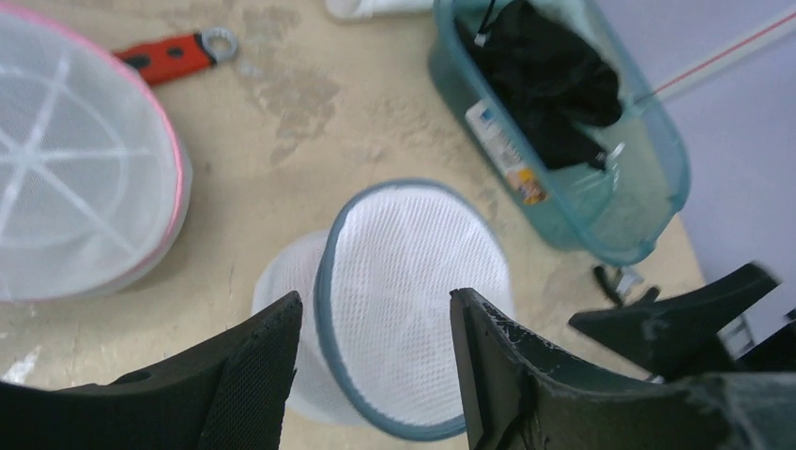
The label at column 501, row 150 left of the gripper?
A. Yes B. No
B
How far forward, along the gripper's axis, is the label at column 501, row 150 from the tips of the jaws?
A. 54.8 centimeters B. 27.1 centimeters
B
